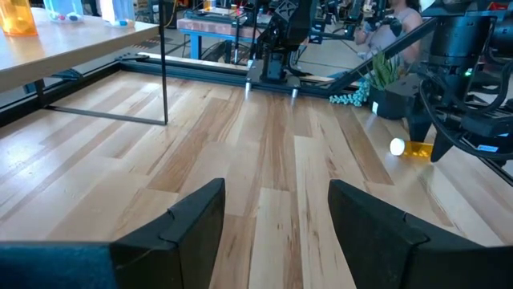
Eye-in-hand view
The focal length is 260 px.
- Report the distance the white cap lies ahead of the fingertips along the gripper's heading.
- About 29.7 centimetres, forward only.
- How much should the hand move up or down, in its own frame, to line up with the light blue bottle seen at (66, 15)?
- Offset is 9.4 centimetres up.
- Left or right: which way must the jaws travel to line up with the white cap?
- Hmm, right.
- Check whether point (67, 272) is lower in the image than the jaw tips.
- Yes.
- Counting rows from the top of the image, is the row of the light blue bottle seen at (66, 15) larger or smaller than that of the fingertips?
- The row number is smaller for the light blue bottle seen at (66, 15).
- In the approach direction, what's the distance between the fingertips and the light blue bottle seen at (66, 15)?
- I'd say 21.7 centimetres.
